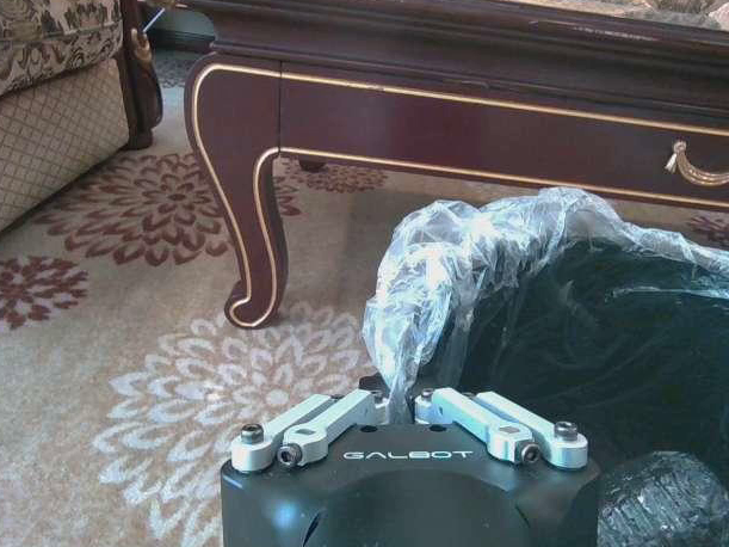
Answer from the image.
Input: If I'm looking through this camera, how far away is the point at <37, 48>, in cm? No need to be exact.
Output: 78 cm
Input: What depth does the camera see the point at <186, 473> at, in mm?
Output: 556 mm
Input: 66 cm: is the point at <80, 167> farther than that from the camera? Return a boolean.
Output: true
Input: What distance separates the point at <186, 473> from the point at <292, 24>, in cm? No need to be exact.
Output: 53 cm
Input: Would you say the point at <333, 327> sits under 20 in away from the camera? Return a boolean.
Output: false
